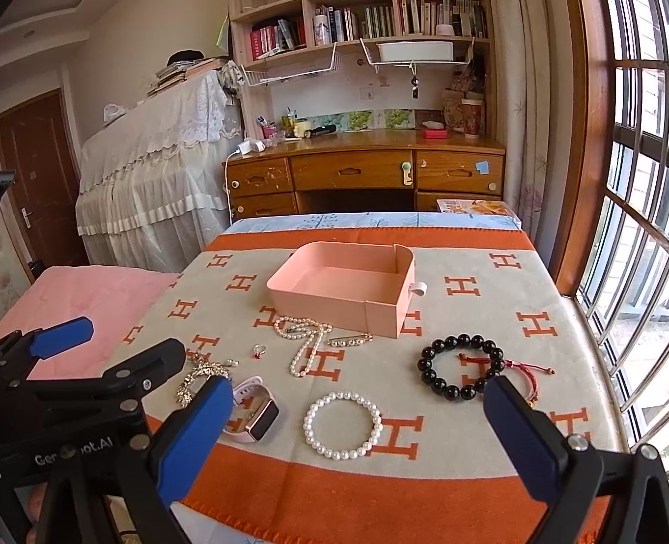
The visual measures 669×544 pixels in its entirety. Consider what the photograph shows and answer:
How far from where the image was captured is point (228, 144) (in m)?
1.37

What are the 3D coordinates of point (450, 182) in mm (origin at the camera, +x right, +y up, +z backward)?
(423, 339, -1020)

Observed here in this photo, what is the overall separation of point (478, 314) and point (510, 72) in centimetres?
90.6

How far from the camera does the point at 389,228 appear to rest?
0.57 m

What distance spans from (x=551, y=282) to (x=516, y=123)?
2.459ft

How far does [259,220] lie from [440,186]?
2.263 feet

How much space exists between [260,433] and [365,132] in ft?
4.68

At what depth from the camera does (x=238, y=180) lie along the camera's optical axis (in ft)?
4.15

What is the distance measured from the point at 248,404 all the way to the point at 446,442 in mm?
201

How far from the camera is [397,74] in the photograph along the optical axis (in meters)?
1.28

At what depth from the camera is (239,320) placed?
40.5cm

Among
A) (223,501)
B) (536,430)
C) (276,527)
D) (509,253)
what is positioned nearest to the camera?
(536,430)

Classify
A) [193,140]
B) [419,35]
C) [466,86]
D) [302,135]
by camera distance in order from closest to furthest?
1. [419,35]
2. [466,86]
3. [193,140]
4. [302,135]

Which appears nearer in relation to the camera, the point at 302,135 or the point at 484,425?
the point at 484,425

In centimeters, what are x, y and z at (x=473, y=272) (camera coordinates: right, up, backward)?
(20.8, 0.0, -41.6)

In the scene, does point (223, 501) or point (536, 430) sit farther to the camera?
point (223, 501)

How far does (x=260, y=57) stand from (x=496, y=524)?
5.813 ft

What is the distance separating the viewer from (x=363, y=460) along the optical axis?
219 millimetres

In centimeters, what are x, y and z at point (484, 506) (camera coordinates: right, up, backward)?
(11.4, -18.3, -15.9)

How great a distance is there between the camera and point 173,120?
126.6 cm

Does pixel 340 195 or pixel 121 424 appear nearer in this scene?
pixel 121 424

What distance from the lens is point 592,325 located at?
0.66 metres

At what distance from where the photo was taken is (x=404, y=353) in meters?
0.31
